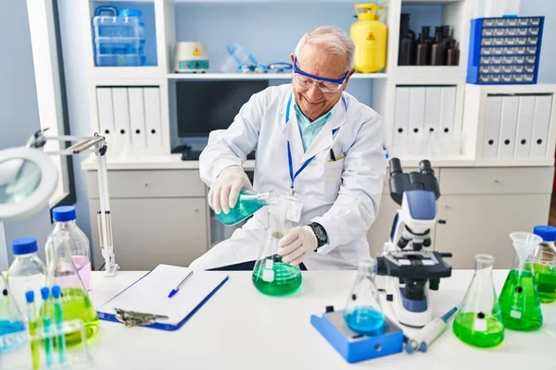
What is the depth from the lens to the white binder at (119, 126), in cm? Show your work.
Opposite edges: (121, 87), (120, 155)
Real size across the line of sight ~ 38.5 cm
Size in the image = sqrt((121 - 120)**2 + (155 - 87)**2) = 68 px
Focal length ~ 490 px
Depth = focal length * real size / size in the image = 490 * 38.5 / 68 = 277.4 cm
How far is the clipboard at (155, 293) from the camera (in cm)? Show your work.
Opposite edges: (97, 312), (229, 277)
Real size across the line of sight ~ 32.0 cm
Size in the image = sqrt((229 - 97)**2 + (312 - 277)**2) = 137 px
Depth = focal length * real size / size in the image = 490 * 32.0 / 137 = 114.5 cm
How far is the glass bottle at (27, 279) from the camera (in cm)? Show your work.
Opposite edges: (18, 238), (37, 307)
Real size across the line of sight ~ 15.6 cm
Size in the image = sqrt((37 - 18)**2 + (307 - 238)**2) = 72 px
Depth = focal length * real size / size in the image = 490 * 15.6 / 72 = 106.2 cm
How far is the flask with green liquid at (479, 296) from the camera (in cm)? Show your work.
Opposite edges: (477, 254), (491, 347)
Real size across the line of sight ~ 19.0 cm
Size in the image = sqrt((491 - 477)**2 + (347 - 254)**2) = 94 px
Depth = focal length * real size / size in the image = 490 * 19.0 / 94 = 99.0 cm
